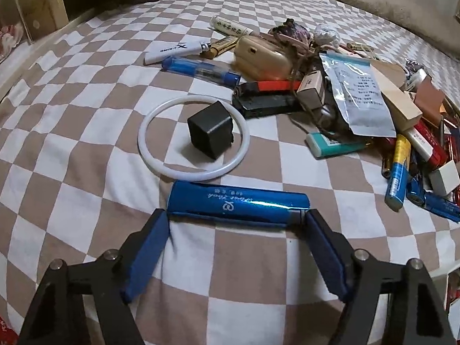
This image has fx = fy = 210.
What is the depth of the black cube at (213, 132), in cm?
13.6
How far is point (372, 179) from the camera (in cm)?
15.0
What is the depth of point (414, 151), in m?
0.158
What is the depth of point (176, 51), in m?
0.207
